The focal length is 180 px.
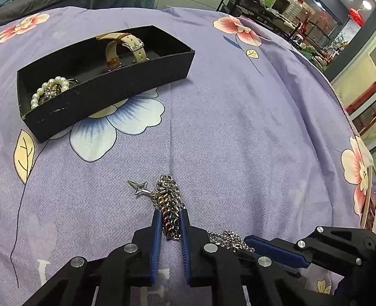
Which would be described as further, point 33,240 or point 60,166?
point 60,166

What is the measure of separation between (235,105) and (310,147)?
13.3 cm

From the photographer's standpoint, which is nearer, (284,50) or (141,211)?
(141,211)

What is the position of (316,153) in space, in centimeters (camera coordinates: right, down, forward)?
(19.4, -0.5, 21.3)

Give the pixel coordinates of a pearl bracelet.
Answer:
(49, 90)

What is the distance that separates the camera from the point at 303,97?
0.815 ft

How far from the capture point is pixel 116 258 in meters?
0.07

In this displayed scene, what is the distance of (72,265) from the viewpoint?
0.177 feet

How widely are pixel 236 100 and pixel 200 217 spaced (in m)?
0.15

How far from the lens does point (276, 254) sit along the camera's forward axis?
0.346 feet

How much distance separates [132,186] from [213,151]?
3.17 inches

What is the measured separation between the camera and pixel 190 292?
100mm

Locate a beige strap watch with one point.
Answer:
[122, 47]

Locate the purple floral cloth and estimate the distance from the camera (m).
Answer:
[243, 119], 0.200 m

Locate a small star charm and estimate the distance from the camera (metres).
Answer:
(140, 187), 0.132 metres

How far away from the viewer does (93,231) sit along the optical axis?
104mm

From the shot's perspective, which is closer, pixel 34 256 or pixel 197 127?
pixel 34 256

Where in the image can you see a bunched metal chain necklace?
(168, 202)

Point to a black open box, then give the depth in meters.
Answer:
[103,87], 0.141 meters

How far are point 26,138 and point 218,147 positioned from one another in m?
0.20

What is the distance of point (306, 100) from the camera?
245 millimetres

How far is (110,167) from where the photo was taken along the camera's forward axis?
0.13 m

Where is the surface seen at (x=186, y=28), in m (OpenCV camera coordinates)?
(0.004, -0.269, 0.310)
